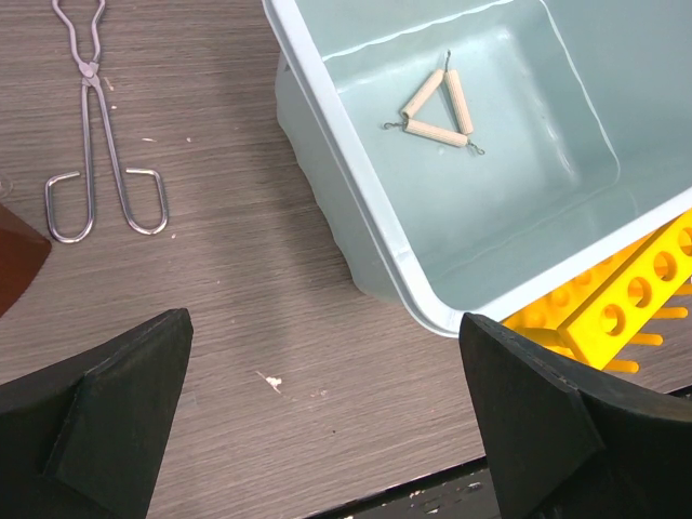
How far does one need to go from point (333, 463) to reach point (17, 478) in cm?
30.8

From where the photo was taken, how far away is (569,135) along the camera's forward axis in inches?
16.83

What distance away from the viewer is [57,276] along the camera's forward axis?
30.5 cm

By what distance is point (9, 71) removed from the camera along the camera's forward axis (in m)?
0.31

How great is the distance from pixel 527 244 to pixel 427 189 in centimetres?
9.5

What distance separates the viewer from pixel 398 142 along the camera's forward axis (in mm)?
388

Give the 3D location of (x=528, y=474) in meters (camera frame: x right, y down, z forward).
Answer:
(0.038, 0.045, 0.099)

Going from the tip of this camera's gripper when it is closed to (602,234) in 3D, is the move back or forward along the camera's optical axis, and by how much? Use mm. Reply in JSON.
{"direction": "forward", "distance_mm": 117}

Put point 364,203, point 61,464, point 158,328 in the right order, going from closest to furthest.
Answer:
1. point 61,464
2. point 158,328
3. point 364,203

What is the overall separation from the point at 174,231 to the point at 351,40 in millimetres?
186

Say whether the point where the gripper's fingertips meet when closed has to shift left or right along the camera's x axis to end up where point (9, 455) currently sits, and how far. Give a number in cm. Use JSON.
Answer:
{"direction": "left", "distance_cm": 4.0}

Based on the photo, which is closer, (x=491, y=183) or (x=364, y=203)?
(x=364, y=203)

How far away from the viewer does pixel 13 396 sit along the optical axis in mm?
76

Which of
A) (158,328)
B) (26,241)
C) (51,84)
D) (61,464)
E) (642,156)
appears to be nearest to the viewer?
(61,464)

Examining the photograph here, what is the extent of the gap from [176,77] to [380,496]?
0.35 m

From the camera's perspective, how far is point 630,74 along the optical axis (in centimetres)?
36.7

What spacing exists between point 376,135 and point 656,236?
0.22 meters

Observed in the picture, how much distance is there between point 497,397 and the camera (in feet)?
0.38

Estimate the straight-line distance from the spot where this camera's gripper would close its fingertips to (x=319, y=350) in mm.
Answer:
210

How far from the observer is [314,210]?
1.195 feet

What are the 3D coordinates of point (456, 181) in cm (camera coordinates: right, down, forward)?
(9.4, -6.7, 40.0)

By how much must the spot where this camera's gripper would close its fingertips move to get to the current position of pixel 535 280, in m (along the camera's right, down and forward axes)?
(0.105, -0.008, 0.093)

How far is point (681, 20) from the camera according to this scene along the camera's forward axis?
0.32 metres

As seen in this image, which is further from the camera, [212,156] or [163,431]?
[212,156]

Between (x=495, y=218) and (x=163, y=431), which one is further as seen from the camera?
(x=495, y=218)

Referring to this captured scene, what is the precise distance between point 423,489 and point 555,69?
372 mm

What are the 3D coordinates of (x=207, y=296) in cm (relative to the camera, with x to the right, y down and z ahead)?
(-10.0, 2.7, 33.3)
